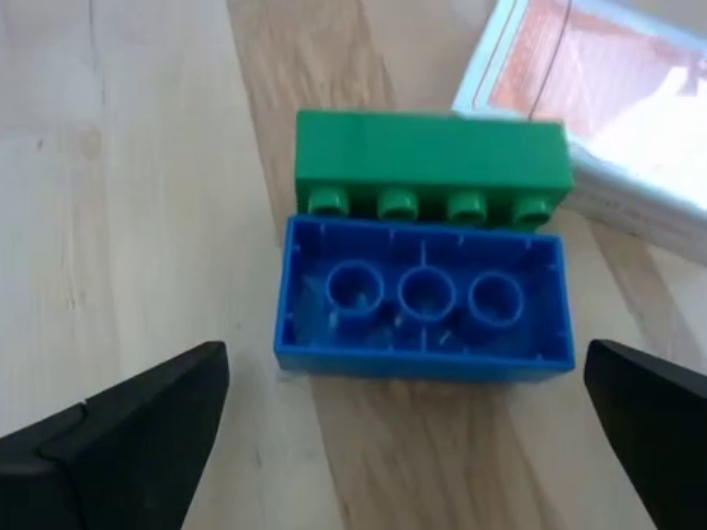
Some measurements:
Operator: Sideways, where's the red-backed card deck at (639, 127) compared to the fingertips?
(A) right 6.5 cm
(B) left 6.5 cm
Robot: (A) right 6.5 cm
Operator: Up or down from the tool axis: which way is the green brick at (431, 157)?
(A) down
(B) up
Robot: (B) up
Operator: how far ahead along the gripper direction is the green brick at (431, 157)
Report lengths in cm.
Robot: 1.7 cm
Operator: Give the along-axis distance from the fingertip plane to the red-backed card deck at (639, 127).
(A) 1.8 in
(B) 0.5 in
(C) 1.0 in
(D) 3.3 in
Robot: (A) 1.8 in
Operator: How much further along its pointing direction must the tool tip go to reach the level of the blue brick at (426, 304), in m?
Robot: 0.006 m
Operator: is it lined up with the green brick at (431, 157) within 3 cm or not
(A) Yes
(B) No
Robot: (B) No
